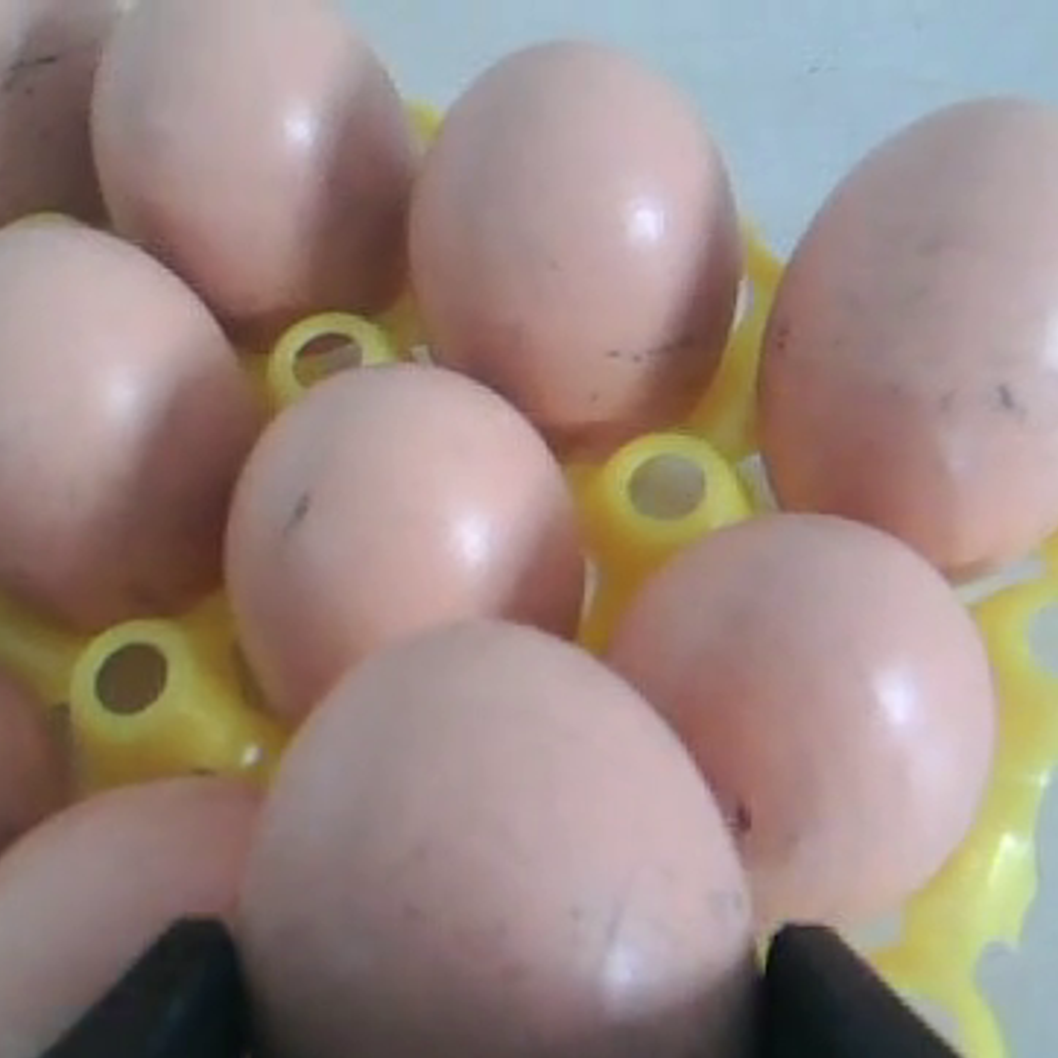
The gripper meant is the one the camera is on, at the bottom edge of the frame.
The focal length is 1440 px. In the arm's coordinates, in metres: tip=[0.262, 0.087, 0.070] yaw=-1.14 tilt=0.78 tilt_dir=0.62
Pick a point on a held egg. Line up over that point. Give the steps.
Held egg: pixel (498, 849)
Where the gripper would land: (504, 1024)
Gap right in the image ≈ 0.004 m
Gap up in the image ≈ 0.008 m
Image right, in the arm's axes = (cos(yaw), sin(yaw)) = (cos(-1.14), sin(-1.14)) = (0.418, -0.909)
Image up, in the arm's axes = (-sin(yaw), cos(yaw)) = (0.909, 0.418)
Move = gap right · image right + gap up · image up = 0.004 · (0.418, -0.909) + 0.008 · (0.909, 0.418) = (0.009, 0.000) m
Goal = tip + move = (0.262, 0.087) + (0.009, 0.000) = (0.271, 0.087) m
Length of the move = √(0.009² + 0.000²) = 0.009 m
Already lined up (within 0.02 m)? 0.009 < 0.02, so yes
